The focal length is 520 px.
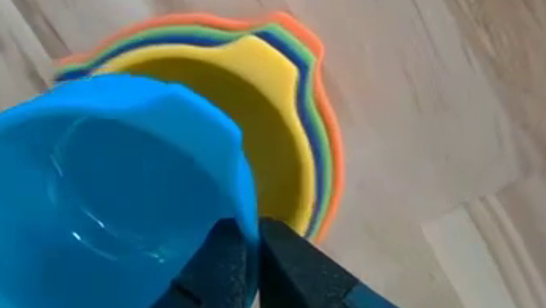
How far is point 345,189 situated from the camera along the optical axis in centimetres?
20.0

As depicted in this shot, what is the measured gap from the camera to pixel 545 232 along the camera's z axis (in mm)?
199

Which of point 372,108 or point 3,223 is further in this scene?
point 372,108

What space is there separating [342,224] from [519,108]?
73 millimetres

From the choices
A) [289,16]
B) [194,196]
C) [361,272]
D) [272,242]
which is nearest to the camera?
[272,242]

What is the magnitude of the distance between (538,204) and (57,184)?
0.17 meters

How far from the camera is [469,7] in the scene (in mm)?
179

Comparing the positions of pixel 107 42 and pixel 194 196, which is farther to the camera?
pixel 107 42

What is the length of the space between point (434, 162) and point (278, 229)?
11.0 cm

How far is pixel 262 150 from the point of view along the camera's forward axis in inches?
5.19

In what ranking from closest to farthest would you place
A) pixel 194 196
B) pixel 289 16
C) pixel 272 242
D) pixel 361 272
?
1. pixel 272 242
2. pixel 194 196
3. pixel 289 16
4. pixel 361 272

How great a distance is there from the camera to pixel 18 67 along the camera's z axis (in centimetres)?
19.6

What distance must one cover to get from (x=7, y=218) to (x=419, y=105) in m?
0.14

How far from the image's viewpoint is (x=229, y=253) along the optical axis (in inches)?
3.39

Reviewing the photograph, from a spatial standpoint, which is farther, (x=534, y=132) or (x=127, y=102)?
(x=534, y=132)

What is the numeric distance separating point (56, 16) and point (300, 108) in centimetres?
11.6

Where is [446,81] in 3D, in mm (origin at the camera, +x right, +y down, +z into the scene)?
(59, -25, 187)

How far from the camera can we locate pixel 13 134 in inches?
4.07

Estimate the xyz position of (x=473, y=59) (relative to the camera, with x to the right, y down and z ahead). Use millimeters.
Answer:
(67, -32, 184)

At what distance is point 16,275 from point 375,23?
0.14 metres

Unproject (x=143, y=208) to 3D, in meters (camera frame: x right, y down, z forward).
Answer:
(-0.032, 0.013, 0.123)

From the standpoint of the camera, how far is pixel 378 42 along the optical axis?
0.604 ft

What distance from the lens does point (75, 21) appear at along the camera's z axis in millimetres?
189
